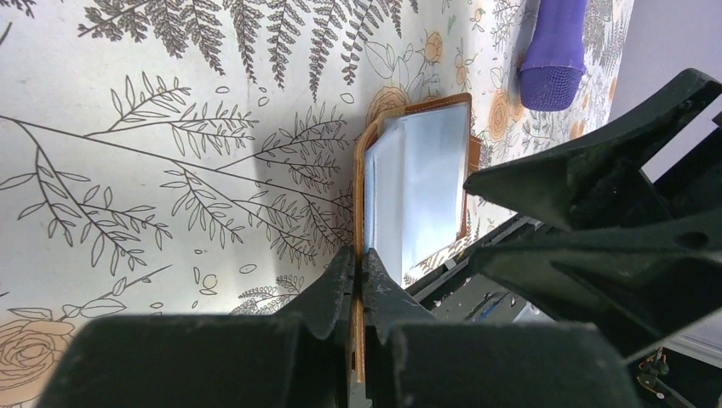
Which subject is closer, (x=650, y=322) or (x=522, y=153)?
(x=650, y=322)

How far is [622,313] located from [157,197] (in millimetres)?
190

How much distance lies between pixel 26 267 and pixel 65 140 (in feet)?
0.12

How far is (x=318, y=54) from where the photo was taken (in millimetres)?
155

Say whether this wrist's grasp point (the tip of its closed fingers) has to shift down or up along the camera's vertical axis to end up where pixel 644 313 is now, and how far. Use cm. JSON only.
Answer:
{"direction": "down", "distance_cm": 2.6}

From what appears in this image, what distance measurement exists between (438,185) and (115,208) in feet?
0.57

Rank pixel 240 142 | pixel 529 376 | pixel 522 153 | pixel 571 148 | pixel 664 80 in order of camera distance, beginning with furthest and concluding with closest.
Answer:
pixel 664 80
pixel 522 153
pixel 571 148
pixel 240 142
pixel 529 376

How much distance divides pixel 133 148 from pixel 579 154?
8.11 inches

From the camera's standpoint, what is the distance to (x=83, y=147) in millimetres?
102

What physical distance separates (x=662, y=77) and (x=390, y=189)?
67.9cm

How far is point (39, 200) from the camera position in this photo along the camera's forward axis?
0.321ft

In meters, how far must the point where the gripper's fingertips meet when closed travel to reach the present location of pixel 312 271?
0.04

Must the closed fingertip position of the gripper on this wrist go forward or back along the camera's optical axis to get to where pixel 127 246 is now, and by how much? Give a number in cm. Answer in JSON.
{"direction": "back", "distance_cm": 3.3}

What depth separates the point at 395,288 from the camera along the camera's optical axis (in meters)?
0.10

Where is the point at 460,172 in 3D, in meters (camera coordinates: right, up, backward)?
(0.064, 0.024, -0.242)

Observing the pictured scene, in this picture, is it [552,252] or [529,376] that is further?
[552,252]

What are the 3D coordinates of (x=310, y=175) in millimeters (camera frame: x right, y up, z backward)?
(-24, 15, -166)

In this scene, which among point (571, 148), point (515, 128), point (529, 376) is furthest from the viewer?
point (515, 128)

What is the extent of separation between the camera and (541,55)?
0.29 m

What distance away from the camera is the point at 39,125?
9.5cm

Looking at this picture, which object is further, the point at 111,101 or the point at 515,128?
the point at 515,128

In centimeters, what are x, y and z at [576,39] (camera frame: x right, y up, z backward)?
(16.7, 13.2, -28.3)

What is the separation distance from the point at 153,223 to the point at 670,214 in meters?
0.23

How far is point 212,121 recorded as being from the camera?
0.13m

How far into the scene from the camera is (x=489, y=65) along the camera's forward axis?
0.27 m

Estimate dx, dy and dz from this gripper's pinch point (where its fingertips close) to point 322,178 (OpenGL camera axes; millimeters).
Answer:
(-17, 33, -24)

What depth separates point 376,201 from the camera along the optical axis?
0.538 feet
